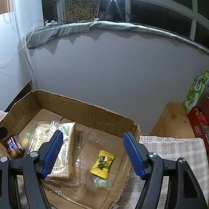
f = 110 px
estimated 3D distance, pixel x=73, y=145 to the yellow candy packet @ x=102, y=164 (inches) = 2.4
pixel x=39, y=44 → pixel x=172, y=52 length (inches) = 28.7
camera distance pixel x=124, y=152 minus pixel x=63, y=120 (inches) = -2.0
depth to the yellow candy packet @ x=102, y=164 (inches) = 6.6
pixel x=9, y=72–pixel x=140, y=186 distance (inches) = 29.1
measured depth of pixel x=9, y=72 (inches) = 16.8
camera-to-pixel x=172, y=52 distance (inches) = 17.9
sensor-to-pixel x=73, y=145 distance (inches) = 7.0
